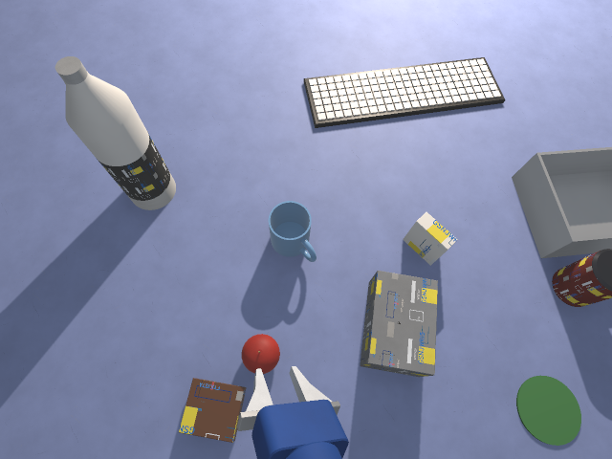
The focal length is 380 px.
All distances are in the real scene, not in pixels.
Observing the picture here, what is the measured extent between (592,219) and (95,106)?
88.9cm

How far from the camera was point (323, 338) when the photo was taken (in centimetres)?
65.2

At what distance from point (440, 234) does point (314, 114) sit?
1.224 feet

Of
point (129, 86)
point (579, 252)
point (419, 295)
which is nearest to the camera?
point (419, 295)

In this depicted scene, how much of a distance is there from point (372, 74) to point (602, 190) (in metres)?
0.537

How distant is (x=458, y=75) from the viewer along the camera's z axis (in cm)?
87.6

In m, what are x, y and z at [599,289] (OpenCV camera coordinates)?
(0.464, 0.095, 0.607)

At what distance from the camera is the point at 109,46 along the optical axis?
2.919ft

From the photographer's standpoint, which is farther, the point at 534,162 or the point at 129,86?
the point at 129,86

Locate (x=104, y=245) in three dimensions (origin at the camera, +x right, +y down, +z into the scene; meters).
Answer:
(-0.369, 0.029, 0.702)

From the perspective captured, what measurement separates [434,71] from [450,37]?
0.471 ft

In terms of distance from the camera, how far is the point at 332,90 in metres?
0.845

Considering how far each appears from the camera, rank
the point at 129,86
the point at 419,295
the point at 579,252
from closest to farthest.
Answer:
the point at 419,295 → the point at 579,252 → the point at 129,86

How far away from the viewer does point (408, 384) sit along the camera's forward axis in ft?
2.061

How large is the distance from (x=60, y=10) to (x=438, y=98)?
0.923m

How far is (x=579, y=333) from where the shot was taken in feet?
2.202

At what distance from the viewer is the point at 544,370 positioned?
645 mm

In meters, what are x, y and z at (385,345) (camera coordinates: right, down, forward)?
(0.120, 0.175, 0.576)

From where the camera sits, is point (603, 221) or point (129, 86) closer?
point (603, 221)

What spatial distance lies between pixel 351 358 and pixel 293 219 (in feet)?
0.872

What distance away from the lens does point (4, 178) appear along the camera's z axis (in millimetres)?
747

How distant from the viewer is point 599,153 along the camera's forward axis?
2.387 feet
